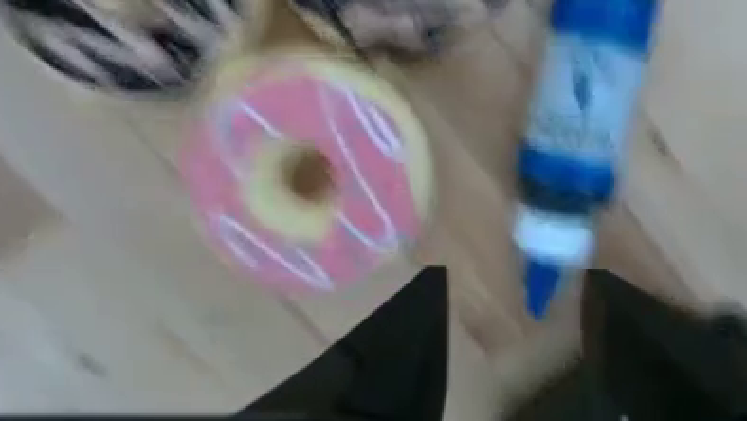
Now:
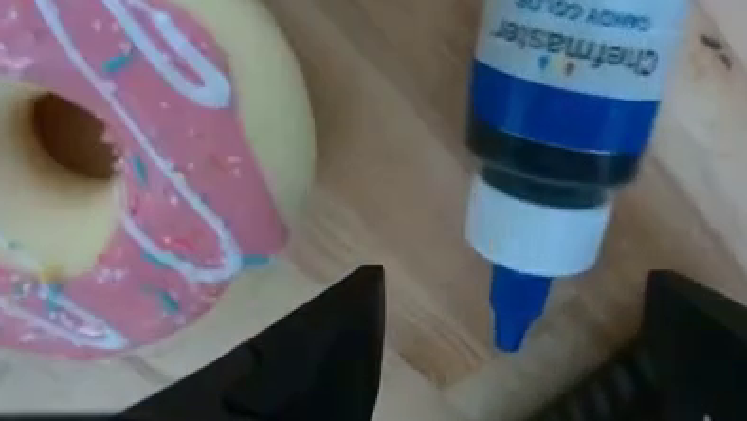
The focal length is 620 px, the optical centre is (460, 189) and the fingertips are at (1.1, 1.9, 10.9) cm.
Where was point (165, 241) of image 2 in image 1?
[360, 226]
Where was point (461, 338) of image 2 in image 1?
[503, 320]
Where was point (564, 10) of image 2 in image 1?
[565, 116]
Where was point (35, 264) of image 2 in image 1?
[295, 235]
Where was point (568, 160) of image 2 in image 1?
[567, 194]
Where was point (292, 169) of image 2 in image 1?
[425, 192]
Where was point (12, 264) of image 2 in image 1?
[284, 234]
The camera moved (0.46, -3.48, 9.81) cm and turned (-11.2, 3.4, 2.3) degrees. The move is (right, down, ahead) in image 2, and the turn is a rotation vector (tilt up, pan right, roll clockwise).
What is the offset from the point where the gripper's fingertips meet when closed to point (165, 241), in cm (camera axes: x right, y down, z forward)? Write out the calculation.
In image 1: (360, 226)
Lens distortion: small
With the camera's turn undone = (360, 226) rotated by (11.2, -3.4, -2.3) degrees = (320, 109)
Disparity in x = 320 - 165 = 155 px
Pixels from centre = 320 - 460 = -140 px
Depth = (focal length * move right - pixels from centre * move ahead) / disparity = (620 * 0.46 - (-140) * 9.81) / 155 = (285.2 - (-1373.4)) / 155 = 1658.6 / 155 = 10.7 cm
Right of the camera = (x - centre x) * depth / focal length = (165 - 460) * 10.7 / 620 = -5.1 cm
Down from the camera = (y - centre y) * depth / focal length = (241 - 189) * 10.7 / 620 = 0.9 cm
Offset = (right, down, depth) - fingertips = (-5.1, 0.9, 10.7) - (1.1, 1.9, 10.9) = (-6.2, -1.0, -0.2) cm
Would the fingertips close on that exact spot? no
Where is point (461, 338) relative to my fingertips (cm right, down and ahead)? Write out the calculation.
In image 1: (503, 320)
Lens distortion: small
With the camera's turn undone = (503, 320) rotated by (11.2, -3.4, -2.3) degrees = (468, 196)
Disparity in y = 196 - 338 = -142 px
Pixels from centre = 196 - 189 = 7 px
Depth = (focal length * move down - pixels from centre * move ahead) / disparity = (620 * (-3.48) - 7 * 9.81) / (-142) = (-2157.6 - 68.67) / (-142) = -2226.27 / (-142) = 15.7 cm
Right of the camera = (x - centre x) * depth / focal length = (461 - 460) * 15.7 / 620 = 0.0 cm
Down from the camera = (y - centre y) * depth / focal length = (338 - 189) * 15.7 / 620 = 3.8 cm
Offset = (right, down, depth) - fingertips = (0.0, 3.8, 15.7) - (1.1, 1.9, 10.9) = (-1.1, 1.9, 4.8) cm
Would the fingertips close on that exact spot? no
